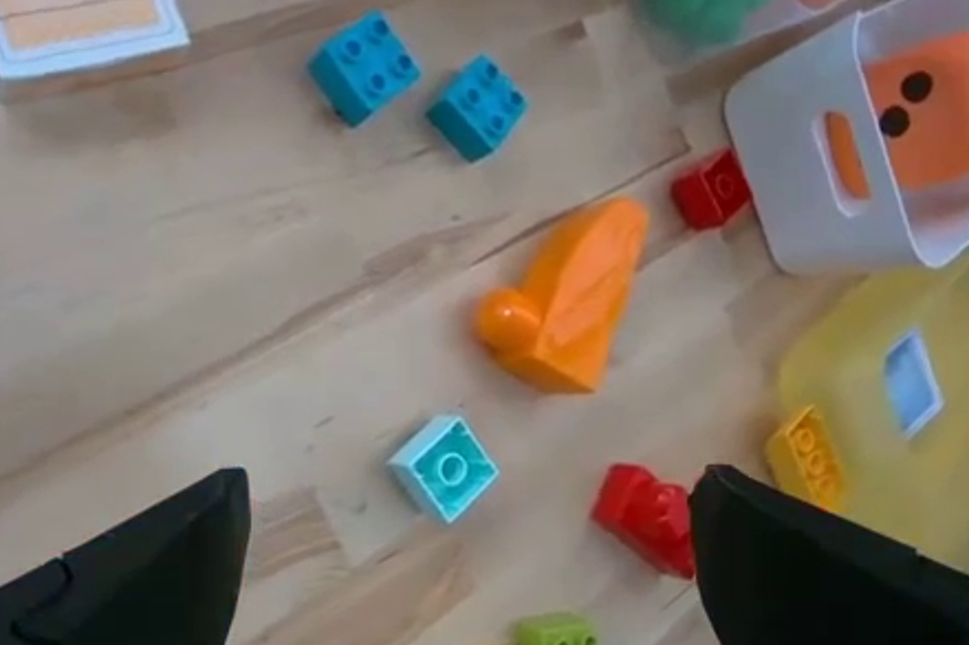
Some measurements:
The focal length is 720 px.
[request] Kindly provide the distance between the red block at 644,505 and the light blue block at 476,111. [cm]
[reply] Roughly 19.7 centimeters
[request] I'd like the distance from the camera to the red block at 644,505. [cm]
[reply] Roughly 33.8 centimeters
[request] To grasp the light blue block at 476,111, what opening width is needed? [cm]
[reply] Roughly 3.7 centimeters
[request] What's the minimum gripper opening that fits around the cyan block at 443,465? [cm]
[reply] Roughly 3.8 centimeters
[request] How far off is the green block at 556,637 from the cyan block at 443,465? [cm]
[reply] Roughly 9.7 centimeters
